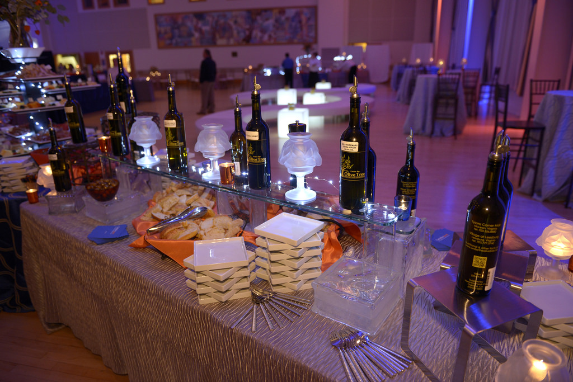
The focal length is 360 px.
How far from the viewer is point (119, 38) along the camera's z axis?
16.1 metres

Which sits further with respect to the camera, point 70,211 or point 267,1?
point 267,1

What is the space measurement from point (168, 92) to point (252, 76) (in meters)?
9.87

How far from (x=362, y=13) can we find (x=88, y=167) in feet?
47.9

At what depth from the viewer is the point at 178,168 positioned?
5.84ft

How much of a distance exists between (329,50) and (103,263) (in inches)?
544

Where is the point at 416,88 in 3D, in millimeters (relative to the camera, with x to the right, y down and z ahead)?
(2329, -1833, 6500)

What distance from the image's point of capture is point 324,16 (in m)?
14.1

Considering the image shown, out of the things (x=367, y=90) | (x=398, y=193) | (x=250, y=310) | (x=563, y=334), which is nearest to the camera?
(x=563, y=334)

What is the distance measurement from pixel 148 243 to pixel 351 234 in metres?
0.87

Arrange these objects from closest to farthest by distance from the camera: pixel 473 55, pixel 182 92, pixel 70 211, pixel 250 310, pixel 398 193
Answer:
pixel 250 310 → pixel 398 193 → pixel 70 211 → pixel 473 55 → pixel 182 92

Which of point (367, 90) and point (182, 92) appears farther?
point (182, 92)

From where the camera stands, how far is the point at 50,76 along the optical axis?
292cm

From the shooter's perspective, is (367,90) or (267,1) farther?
(267,1)

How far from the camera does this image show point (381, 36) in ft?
47.4

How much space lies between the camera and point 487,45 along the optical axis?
10000 millimetres

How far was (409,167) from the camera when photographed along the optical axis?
1.36 metres

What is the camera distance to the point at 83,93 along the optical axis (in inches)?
336

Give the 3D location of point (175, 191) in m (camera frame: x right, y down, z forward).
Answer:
(-0.55, 0.00, 1.79)

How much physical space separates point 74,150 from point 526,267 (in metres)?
2.27

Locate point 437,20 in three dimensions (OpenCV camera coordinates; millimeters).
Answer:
(5086, -5716, 12203)

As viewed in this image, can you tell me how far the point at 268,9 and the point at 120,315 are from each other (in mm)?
15107

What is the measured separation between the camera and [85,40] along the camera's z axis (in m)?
16.5
